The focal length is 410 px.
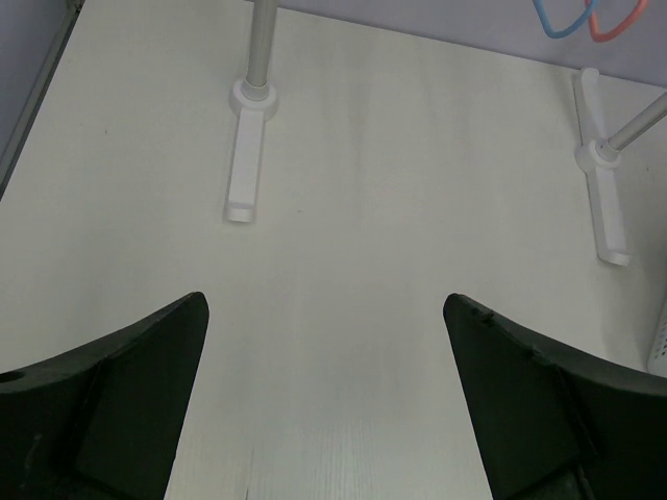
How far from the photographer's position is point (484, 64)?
672 mm

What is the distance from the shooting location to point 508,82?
66.5cm

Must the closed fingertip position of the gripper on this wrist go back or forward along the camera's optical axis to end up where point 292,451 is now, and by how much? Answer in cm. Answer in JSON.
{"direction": "forward", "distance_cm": 23.2}

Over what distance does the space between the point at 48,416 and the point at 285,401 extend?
1.153 feet

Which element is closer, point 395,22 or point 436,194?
point 436,194

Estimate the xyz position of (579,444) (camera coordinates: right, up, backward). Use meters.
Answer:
(0.044, -0.035, -0.073)

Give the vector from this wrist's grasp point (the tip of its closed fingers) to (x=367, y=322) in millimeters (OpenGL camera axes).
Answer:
(37, -56, -298)

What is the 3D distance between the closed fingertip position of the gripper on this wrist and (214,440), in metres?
0.291

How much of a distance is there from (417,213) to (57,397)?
48.3 centimetres

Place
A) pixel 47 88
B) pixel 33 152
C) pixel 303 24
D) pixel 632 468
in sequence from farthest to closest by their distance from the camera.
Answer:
pixel 303 24 → pixel 47 88 → pixel 33 152 → pixel 632 468

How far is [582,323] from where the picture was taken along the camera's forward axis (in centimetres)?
50.4

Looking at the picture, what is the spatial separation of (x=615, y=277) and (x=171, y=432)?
605mm

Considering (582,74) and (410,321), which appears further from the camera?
(582,74)

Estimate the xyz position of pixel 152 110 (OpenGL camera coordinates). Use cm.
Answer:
(-22.7, 17.8, -50.2)

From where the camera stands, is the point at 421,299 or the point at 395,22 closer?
the point at 421,299

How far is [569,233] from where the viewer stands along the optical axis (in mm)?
559

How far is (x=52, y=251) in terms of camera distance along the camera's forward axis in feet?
1.343

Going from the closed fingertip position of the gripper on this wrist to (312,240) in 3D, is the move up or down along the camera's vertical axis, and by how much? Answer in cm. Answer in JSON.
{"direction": "up", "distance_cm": 3.5}

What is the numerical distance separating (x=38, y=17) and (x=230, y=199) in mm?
369

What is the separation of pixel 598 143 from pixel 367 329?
46.6cm

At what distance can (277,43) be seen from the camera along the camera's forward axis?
23.37 inches

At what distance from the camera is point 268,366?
1.337 feet

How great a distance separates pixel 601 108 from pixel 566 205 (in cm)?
20.9

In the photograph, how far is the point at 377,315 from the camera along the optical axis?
17.86 inches

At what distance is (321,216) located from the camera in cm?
49.0

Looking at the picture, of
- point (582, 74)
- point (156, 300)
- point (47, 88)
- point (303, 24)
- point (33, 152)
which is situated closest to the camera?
point (156, 300)

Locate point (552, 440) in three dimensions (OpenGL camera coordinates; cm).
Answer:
(4.4, -3.8, -8.1)
